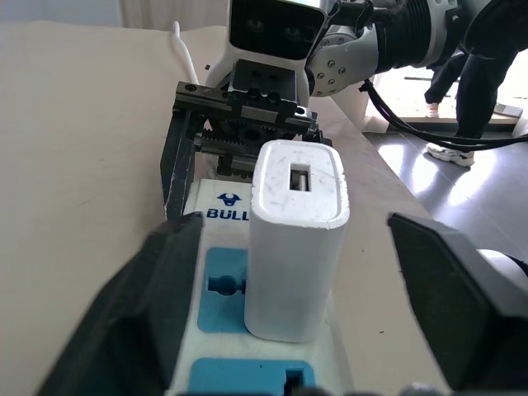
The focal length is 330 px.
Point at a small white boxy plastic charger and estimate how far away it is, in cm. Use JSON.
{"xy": [299, 195], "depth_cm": 9.2}
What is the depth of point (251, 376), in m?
0.10
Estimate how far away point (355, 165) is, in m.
0.27
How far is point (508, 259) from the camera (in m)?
0.30
